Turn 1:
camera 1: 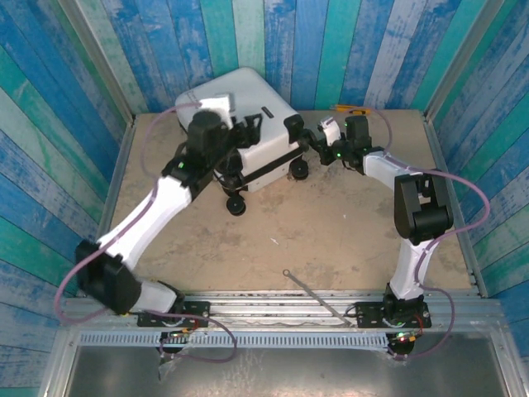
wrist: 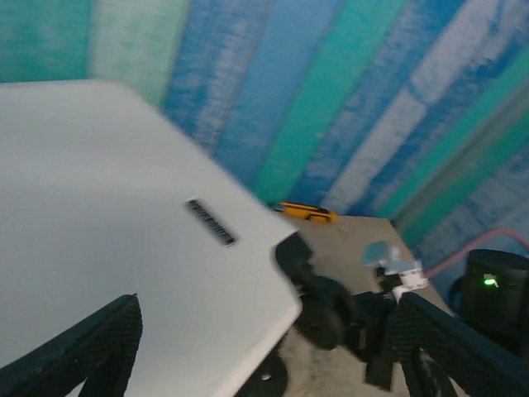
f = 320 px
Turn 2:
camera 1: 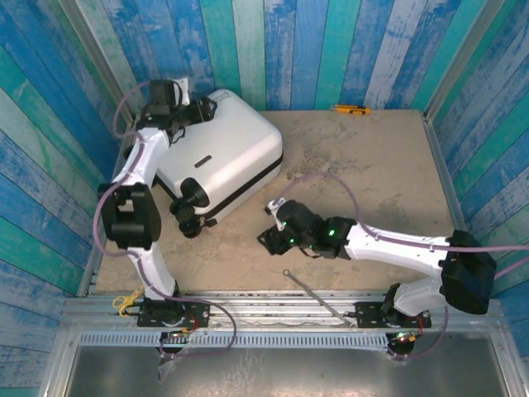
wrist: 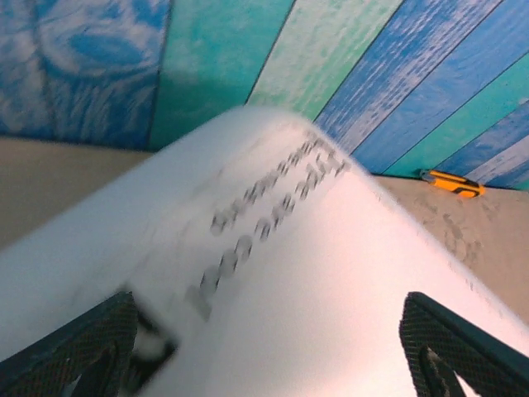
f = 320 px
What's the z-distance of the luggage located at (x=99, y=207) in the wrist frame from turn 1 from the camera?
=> 0.243 m
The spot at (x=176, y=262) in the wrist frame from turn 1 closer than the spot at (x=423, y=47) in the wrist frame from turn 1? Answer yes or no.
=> yes
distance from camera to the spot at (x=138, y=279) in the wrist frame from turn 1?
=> 0.215 m
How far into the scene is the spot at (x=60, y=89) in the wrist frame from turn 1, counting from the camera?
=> 0.320 m
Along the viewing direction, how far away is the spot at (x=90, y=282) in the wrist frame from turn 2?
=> 0.100 m
